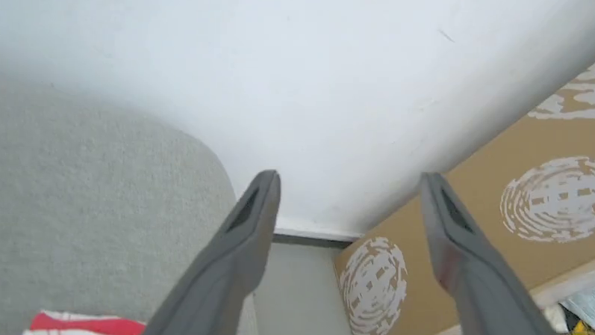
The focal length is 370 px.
Prompt: Camera distance of the point at 443,105? Reply in plain English.
Response: Around 512 mm.

Prompt: I'm trying to figure out if the point at 369,131 or the point at 186,251 is closer to the camera. Which? Reply in plain English.
Response: Pretty sure it's the point at 186,251.

Prompt: Compute the depth of the point at 134,65 in camera coordinates. Reply in plain English.
Response: Maybe 414 mm.

